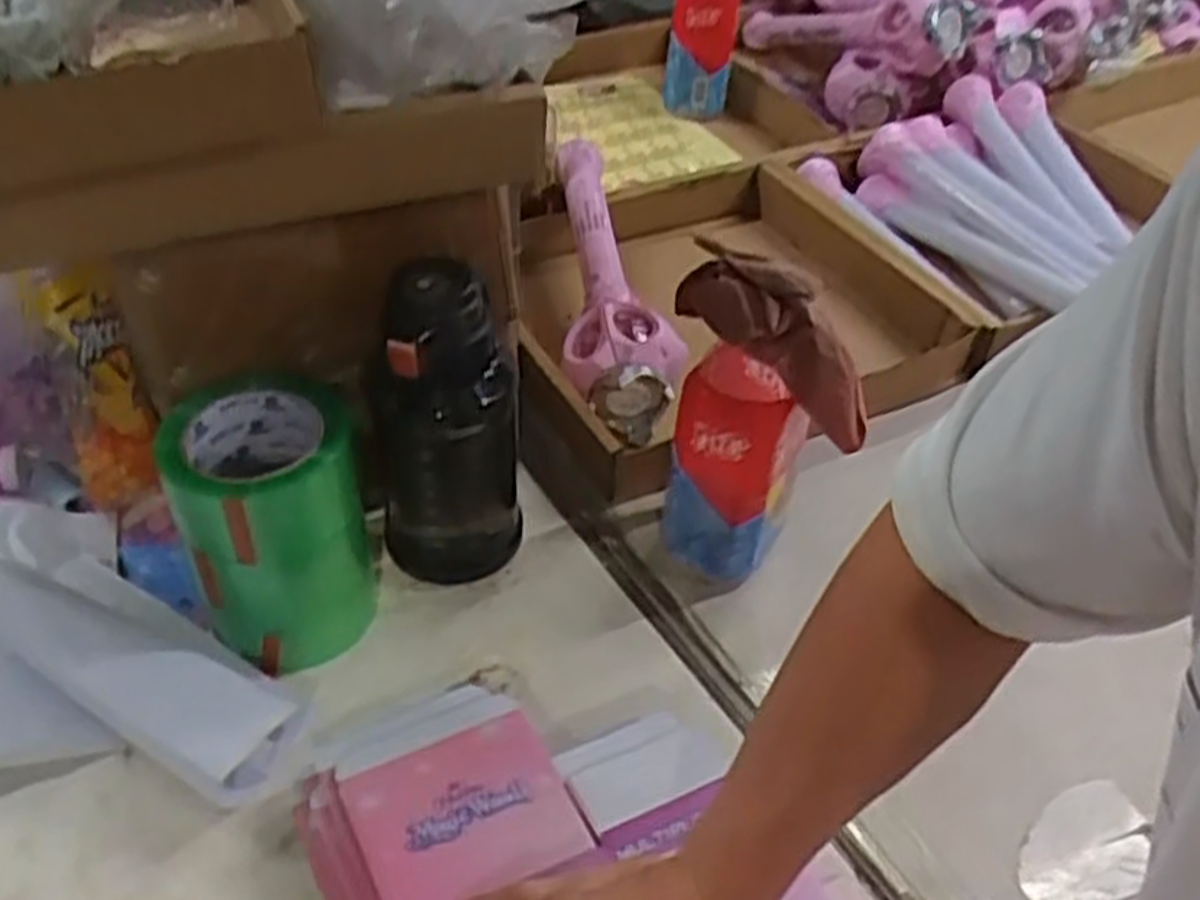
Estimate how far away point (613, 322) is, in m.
0.899
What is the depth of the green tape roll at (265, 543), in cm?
66.2
